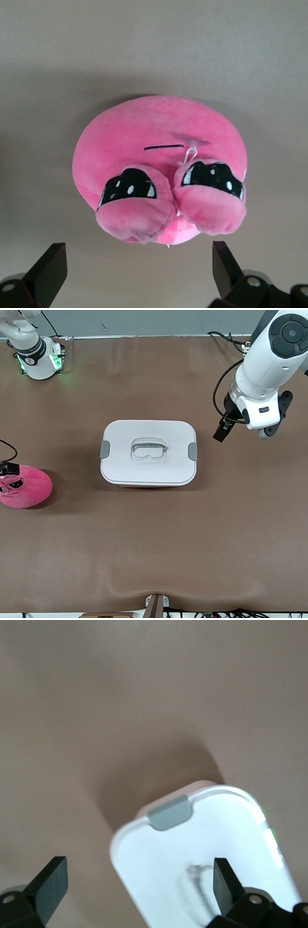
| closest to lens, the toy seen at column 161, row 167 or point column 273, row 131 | The toy seen at column 161, row 167. |
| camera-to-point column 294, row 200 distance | 359 mm. |
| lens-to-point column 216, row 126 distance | 228 mm. |
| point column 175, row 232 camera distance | 182 mm. |
